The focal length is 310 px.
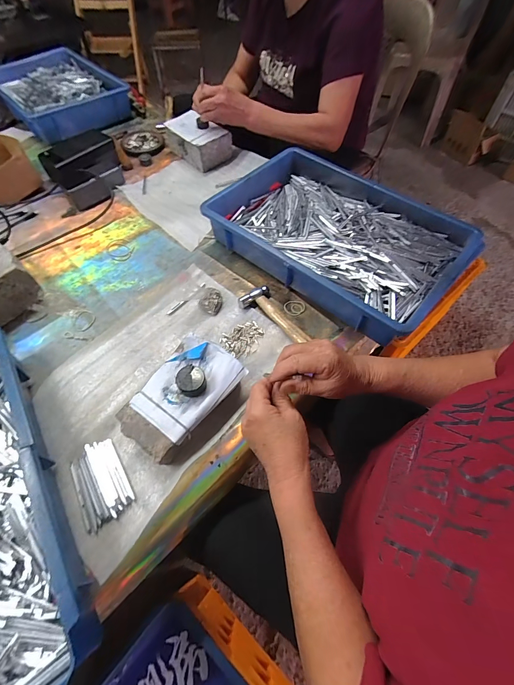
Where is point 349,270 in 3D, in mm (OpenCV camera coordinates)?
(157, -122, 518)

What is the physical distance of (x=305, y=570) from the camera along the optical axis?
0.269 metres

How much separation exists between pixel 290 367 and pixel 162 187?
0.598m

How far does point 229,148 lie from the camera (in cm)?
74.9

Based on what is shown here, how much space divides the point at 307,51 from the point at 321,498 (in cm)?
91.3

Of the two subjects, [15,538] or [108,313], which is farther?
[108,313]

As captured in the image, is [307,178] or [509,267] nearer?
[307,178]

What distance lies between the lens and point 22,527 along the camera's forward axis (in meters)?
0.341

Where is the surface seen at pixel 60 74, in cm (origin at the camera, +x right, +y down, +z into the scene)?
(-57.5, -78.6, 89.6)

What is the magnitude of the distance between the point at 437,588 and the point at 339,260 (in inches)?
17.78

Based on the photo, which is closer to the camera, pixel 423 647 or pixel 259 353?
pixel 423 647

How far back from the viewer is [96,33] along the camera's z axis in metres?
1.654

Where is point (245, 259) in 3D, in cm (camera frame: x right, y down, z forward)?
(-2.2, -16.0, 59.3)

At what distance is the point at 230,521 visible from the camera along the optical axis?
44.7 cm

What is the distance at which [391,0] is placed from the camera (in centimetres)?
68.8

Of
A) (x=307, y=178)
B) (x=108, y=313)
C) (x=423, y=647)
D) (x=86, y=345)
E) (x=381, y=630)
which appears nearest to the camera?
(x=423, y=647)

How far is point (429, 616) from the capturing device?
0.188 m

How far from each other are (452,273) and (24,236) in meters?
0.803

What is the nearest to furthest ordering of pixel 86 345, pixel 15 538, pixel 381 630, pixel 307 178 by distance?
pixel 381 630, pixel 15 538, pixel 86 345, pixel 307 178

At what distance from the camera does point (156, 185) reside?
2.328ft

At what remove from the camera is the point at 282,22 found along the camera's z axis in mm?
695

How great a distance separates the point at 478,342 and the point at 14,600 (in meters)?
1.266

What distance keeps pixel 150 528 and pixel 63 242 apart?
0.559 m
